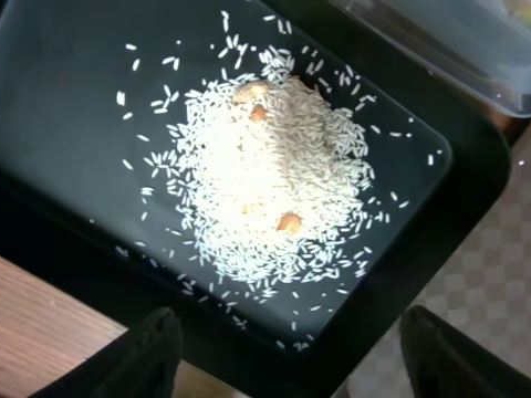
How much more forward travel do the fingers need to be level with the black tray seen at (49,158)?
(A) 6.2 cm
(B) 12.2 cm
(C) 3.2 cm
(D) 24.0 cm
(B) 12.2 cm
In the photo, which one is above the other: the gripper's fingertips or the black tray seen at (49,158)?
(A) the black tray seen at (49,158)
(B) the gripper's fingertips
(A) the black tray seen at (49,158)
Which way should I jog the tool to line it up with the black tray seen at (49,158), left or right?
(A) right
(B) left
(B) left
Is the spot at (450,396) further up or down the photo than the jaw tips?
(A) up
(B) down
(B) down
